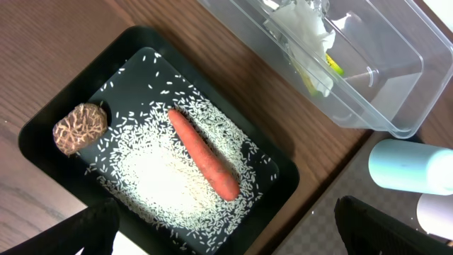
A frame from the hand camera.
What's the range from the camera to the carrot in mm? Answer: 277
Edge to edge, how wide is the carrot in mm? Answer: 23
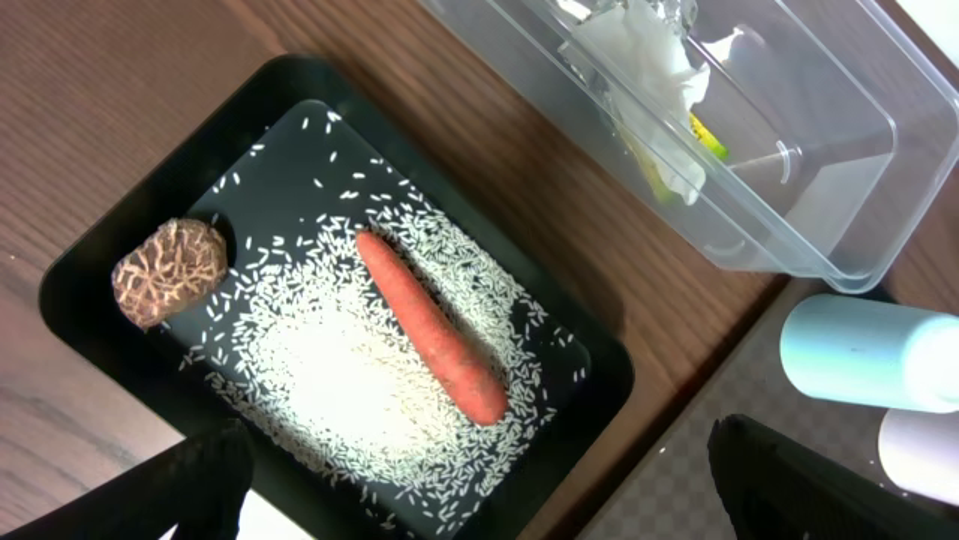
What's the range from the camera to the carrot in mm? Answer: 277
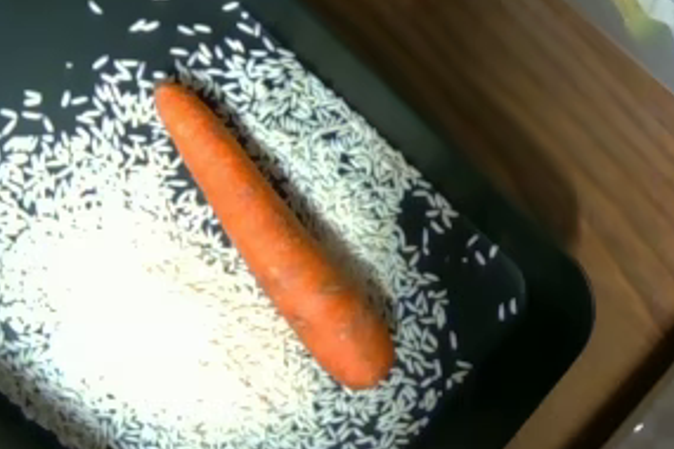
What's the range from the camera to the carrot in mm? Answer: 277
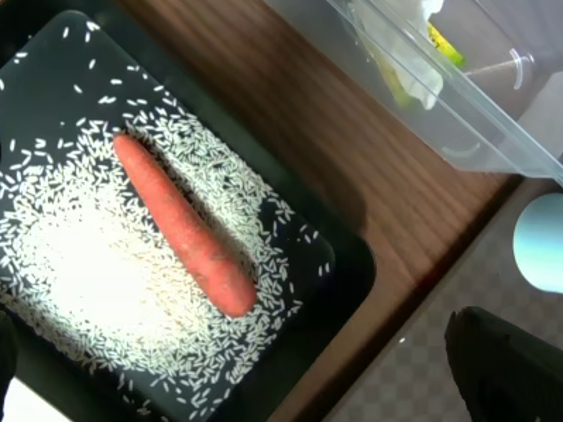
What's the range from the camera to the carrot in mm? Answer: 277
